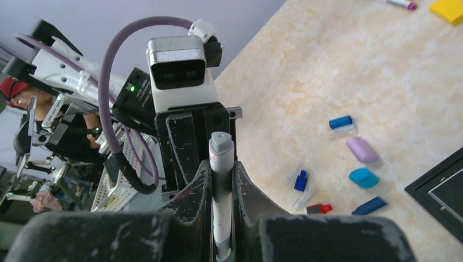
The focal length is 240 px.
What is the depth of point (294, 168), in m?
0.398
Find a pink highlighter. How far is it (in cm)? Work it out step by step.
Location: (362, 150)
Edge pixels: (350, 137), (373, 162)
Span in the image = sqrt((373 - 350)^2 + (162 - 137)^2) = 34 px
Real span: about 4.3 cm
Distance = focal length * real span / span in the image = 240 * 4.3 / 34 = 30.4 cm
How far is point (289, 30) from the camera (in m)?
0.600
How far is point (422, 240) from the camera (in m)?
0.243
